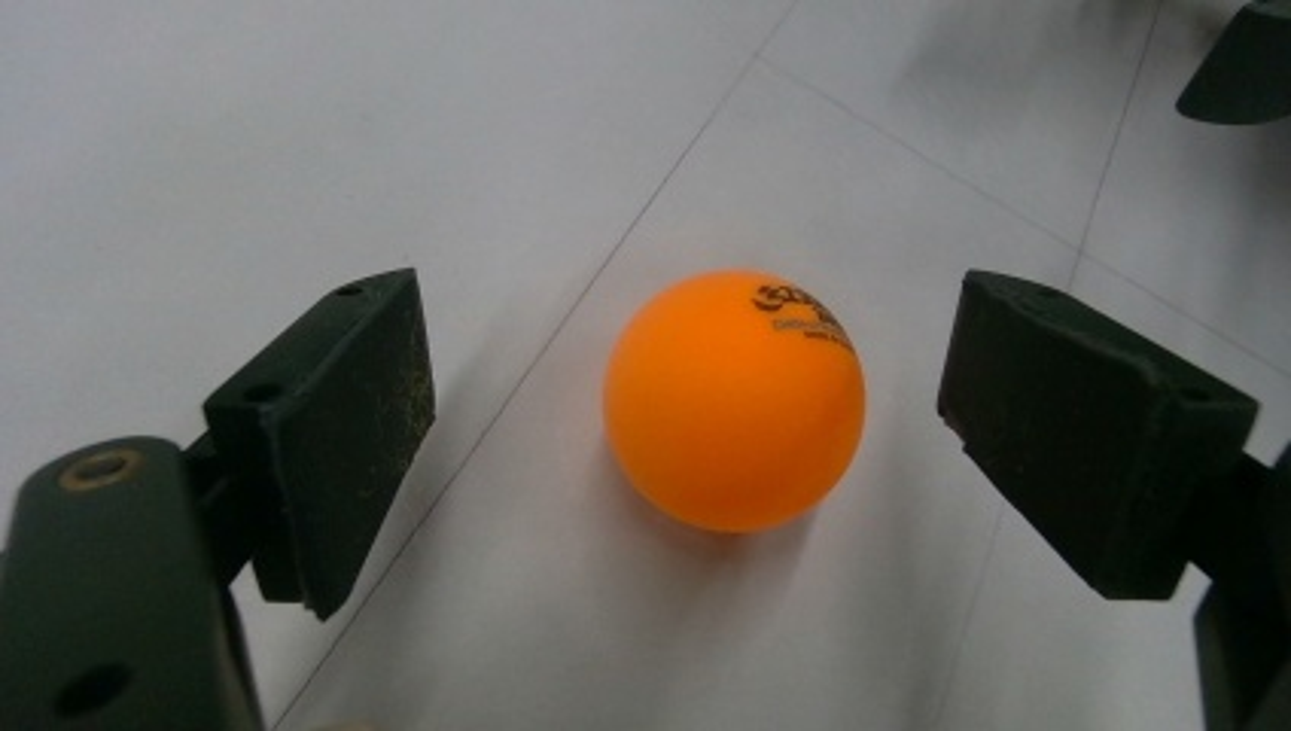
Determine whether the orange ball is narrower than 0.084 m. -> yes
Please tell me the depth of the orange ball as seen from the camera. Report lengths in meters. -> around 0.086 m
